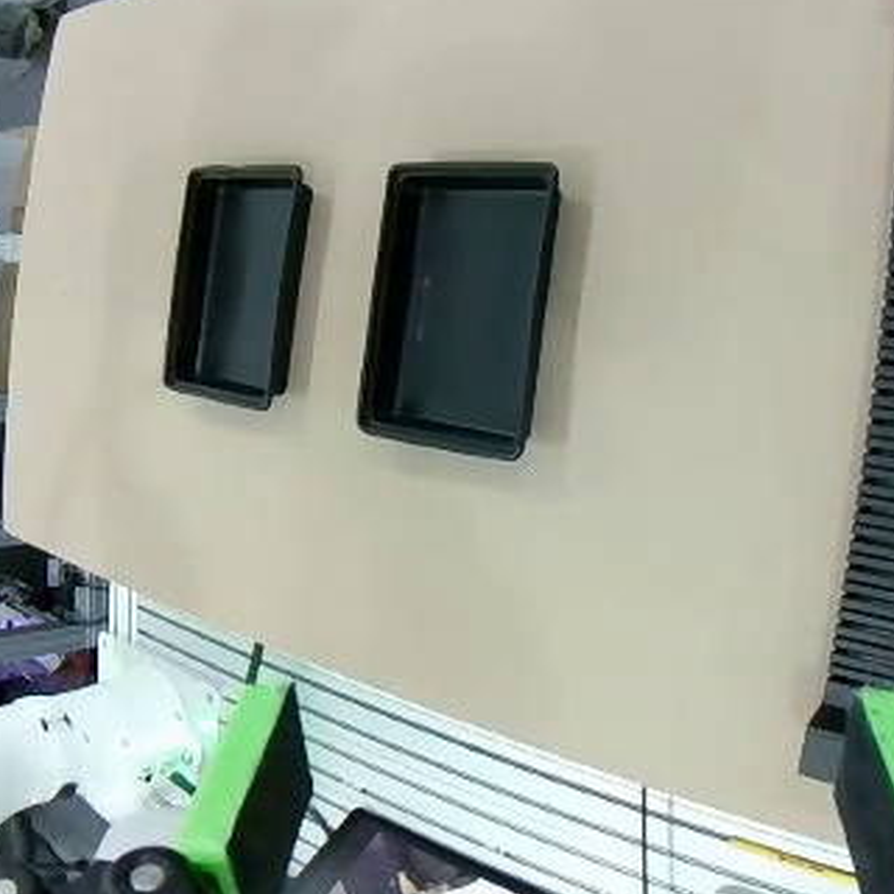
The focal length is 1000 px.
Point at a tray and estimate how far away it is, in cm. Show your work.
Position in the image: (467, 227)
Endpoints: (440, 448), (476, 165)
Size in the image = √((476 − 440)² + (448 − 165)²) = 285 px
Real size ≈ 19.0 cm
Depth = focal length × real size / size in the image = 1000 × 19.0 / 285 = 66.7 cm
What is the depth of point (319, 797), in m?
0.960
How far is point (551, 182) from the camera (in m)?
0.612
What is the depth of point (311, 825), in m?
0.968
